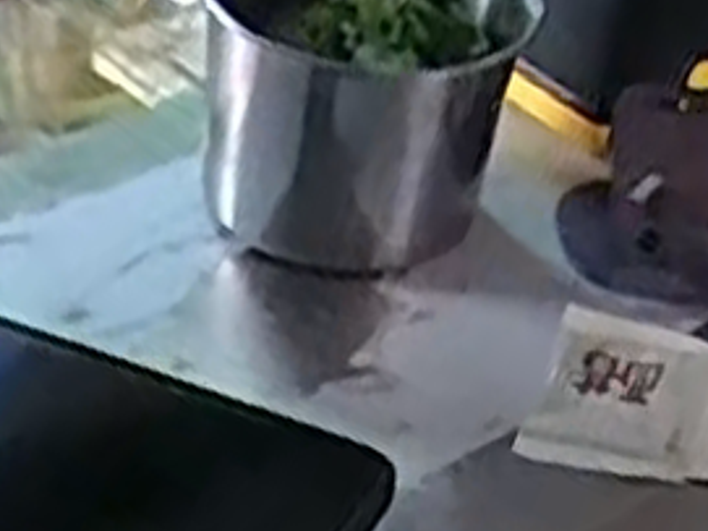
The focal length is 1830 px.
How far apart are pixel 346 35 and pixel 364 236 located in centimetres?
7.4

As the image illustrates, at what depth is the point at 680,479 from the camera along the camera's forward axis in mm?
533

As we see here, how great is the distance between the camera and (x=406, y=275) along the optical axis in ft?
2.078

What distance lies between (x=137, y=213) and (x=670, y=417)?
203 millimetres

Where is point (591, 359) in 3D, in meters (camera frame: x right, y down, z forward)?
(0.075, 0.030, 0.582)

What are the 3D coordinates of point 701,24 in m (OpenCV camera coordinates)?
(0.134, -0.093, 0.716)

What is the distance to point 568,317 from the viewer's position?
60.5cm

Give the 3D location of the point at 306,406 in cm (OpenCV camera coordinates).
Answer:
(-1.5, 4.4, 57.4)

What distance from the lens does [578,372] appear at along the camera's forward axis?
0.579 meters

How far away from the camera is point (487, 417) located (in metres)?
0.562

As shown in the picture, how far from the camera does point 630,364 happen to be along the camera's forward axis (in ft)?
1.893

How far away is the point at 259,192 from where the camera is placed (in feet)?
2.035

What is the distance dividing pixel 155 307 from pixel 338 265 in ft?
0.286

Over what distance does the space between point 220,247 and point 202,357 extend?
0.059 m

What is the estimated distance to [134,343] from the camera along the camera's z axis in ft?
1.941

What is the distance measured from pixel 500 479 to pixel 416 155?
129 millimetres

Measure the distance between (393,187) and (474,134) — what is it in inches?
1.51

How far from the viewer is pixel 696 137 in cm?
64.3
